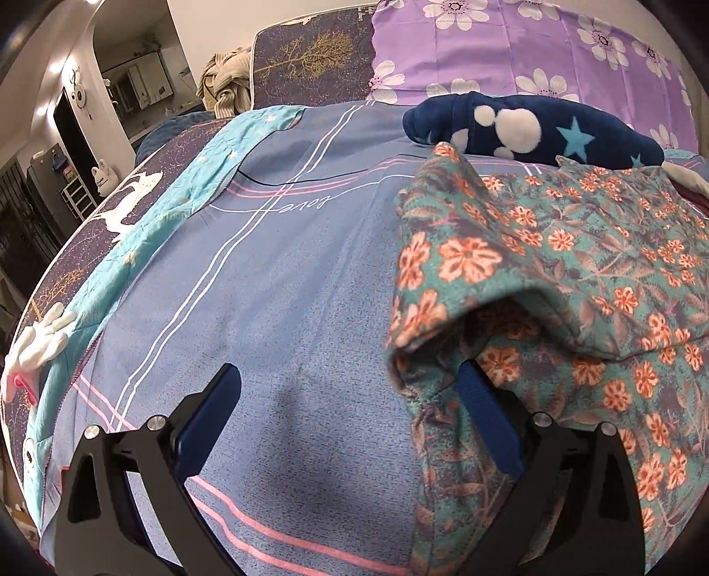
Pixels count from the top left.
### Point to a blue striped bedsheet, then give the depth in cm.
(284,265), 21.4 centimeters

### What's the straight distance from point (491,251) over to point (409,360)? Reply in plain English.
They're about 4.9 centimeters apart.

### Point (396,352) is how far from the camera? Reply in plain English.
It's roughly 8.7 centimeters from the lens.

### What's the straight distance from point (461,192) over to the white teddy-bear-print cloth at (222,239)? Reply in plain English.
No white teddy-bear-print cloth in view, so I can't say.

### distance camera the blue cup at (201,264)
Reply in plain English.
There isn't a blue cup in this view.

